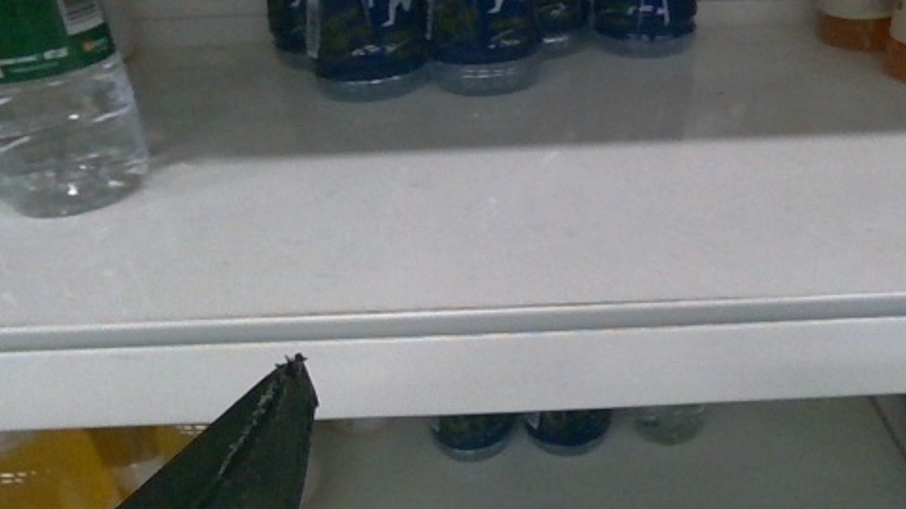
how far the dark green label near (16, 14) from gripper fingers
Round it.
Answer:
Looks like 29 cm.
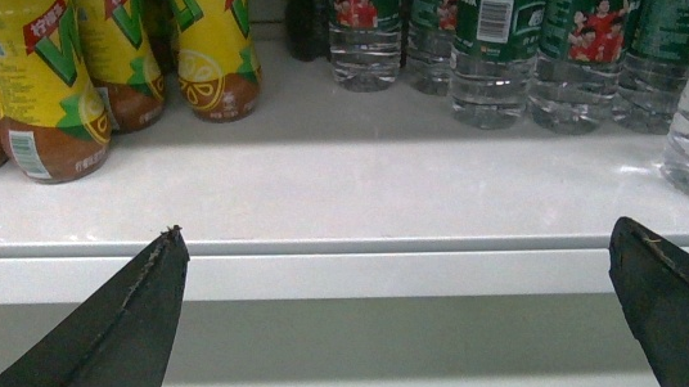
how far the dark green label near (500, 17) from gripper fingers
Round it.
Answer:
Looks like 30 cm.
